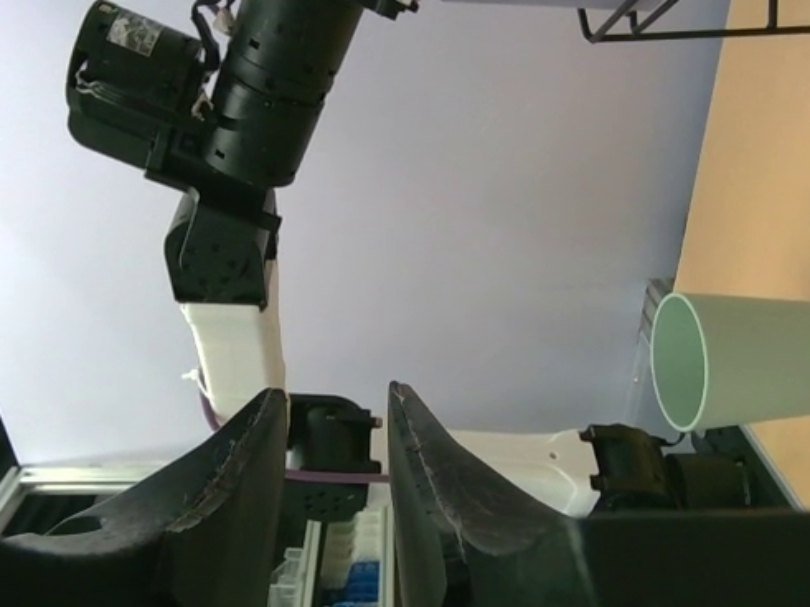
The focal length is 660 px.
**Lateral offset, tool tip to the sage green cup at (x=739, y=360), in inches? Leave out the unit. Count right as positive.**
8.6

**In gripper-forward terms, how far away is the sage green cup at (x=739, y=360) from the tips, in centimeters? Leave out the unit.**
13.1

